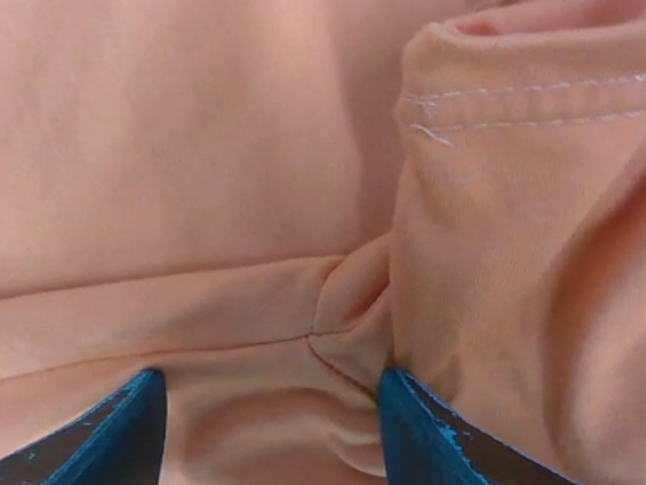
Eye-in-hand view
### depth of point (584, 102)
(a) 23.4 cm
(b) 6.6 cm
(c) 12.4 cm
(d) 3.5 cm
c

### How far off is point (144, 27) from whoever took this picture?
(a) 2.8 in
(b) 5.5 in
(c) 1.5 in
b

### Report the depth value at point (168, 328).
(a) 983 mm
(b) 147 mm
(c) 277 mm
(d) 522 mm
b

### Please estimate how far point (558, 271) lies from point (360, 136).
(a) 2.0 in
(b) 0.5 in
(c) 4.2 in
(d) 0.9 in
a

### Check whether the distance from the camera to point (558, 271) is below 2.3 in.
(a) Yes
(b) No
b

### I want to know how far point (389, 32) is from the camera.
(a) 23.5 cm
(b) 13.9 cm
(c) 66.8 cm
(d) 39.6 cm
b

